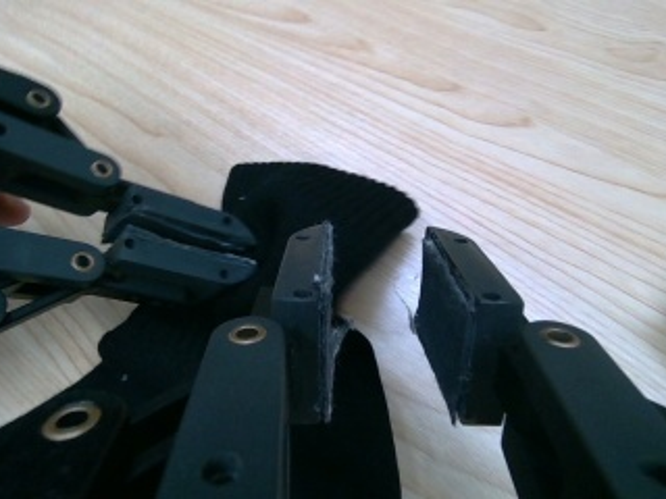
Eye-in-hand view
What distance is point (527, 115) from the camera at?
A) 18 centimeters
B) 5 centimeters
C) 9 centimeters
A
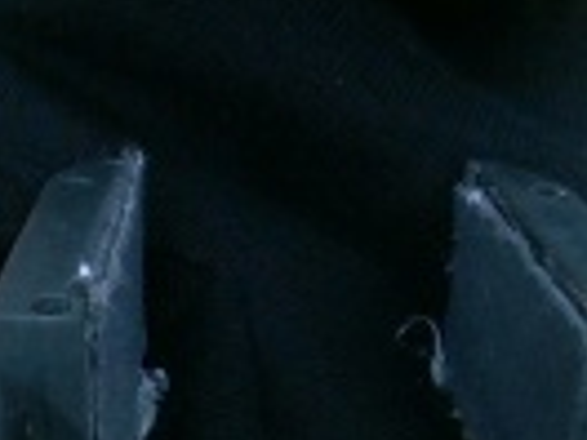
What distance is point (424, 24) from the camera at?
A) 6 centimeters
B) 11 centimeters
B
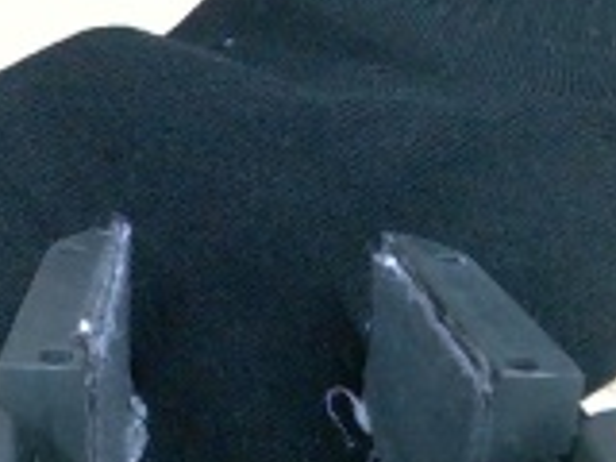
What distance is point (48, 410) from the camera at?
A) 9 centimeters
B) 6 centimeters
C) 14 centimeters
B
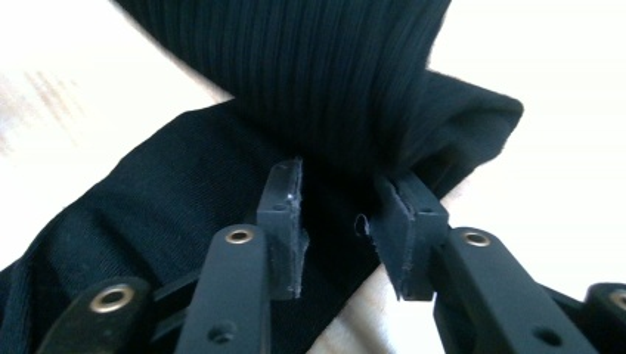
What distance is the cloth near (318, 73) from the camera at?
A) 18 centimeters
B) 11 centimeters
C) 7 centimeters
C
